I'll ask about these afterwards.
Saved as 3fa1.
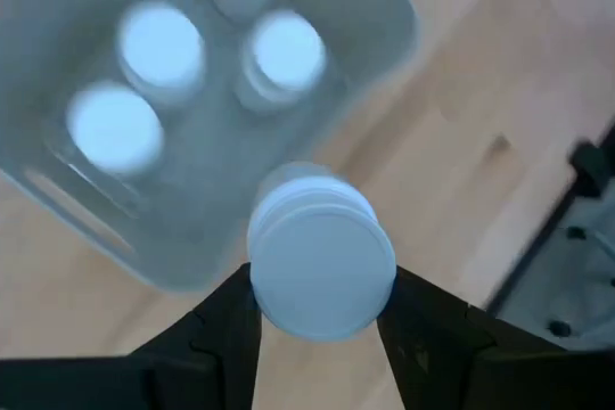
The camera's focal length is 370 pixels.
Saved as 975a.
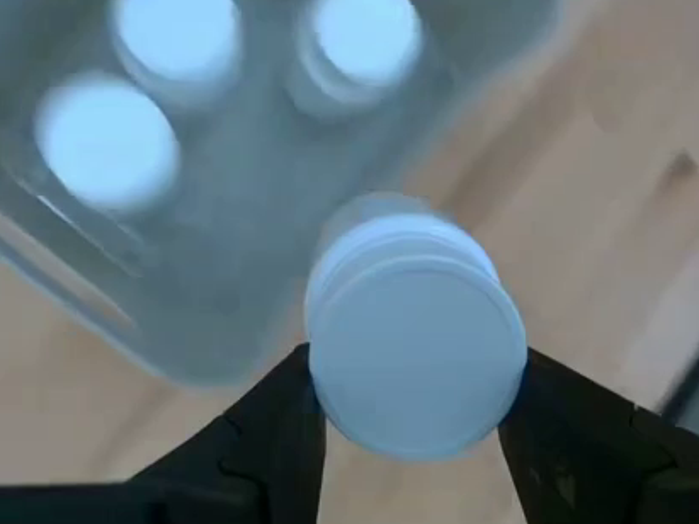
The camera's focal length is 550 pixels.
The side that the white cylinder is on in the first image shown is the left.
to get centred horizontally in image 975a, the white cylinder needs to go right.
